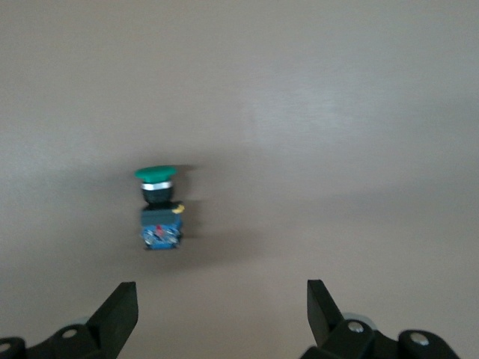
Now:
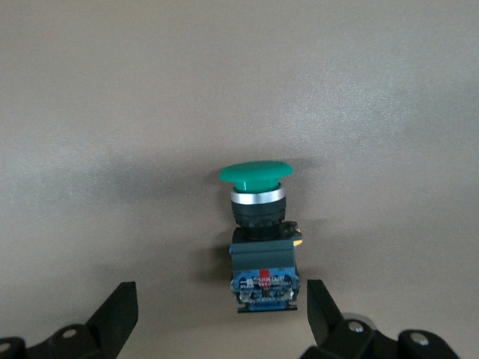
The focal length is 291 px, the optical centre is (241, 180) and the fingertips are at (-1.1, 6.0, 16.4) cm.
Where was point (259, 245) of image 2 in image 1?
[156, 212]
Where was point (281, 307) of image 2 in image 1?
[169, 247]
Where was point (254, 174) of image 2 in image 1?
[153, 173]
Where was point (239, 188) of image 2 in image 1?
[145, 181]
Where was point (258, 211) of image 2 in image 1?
[155, 193]
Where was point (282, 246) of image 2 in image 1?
[169, 212]
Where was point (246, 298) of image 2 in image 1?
[149, 241]
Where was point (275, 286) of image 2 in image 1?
[164, 235]
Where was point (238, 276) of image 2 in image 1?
[144, 229]
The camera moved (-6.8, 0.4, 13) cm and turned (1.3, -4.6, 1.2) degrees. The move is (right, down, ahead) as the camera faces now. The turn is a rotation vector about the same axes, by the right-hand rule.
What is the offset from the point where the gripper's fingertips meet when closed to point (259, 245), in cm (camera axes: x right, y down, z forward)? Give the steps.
Match in image 1: (156, 212)
Lens distortion: small
Corrected for the turn = (156, 212) rotated by (-1.3, 4.6, -1.2) degrees = (181, 220)
Shift in x = 181 - 259 = -78 px
Pixels from centre = 181 - 241 = -60 px
Depth = (focal length × move right - pixels from centre × move ahead) / shift = (291 × (-6.8) - (-60) × 13) / (-78) = (-1978.8 - (-780)) / (-78) = -1198.8 / (-78) = 15.4 cm
Right of the camera = (x - centre x) × depth / focal length = (259 - 241) × 15.4 / 291 = 1.0 cm
Down from the camera = (y - centre y) × depth / focal length = (245 - 180) × 15.4 / 291 = 3.4 cm
From the fingertips = (right, down, depth) - fingertips = (1.0, 3.4, 15.4) - (-1.1, 6.0, 16.4) = (2.1, -2.6, -1.0) cm
Is that point where the fingertips would close? no
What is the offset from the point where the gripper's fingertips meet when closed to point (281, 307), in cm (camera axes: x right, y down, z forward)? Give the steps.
Match in image 1: (169, 247)
Lens distortion: small
Corrected for the turn = (169, 247) rotated by (-1.3, 4.6, -1.2) degrees = (194, 254)
Shift in x = 194 - 281 = -87 px
Pixels from centre = 194 - 241 = -47 px
Depth = (focal length × move right - pixels from centre × move ahead) / shift = (291 × (-6.8) - (-47) × 13) / (-87) = (-1978.8 - (-611)) / (-87) = -1367.8 / (-87) = 15.7 cm
Right of the camera = (x - centre x) × depth / focal length = (281 - 241) × 15.7 / 291 = 2.2 cm
Down from the camera = (y - centre y) × depth / focal length = (307 - 180) × 15.7 / 291 = 6.9 cm
From the fingertips = (right, down, depth) - fingertips = (2.2, 6.9, 15.7) - (-1.1, 6.0, 16.4) = (3.3, 0.9, -0.7) cm
Is that point where the fingertips would close? maybe
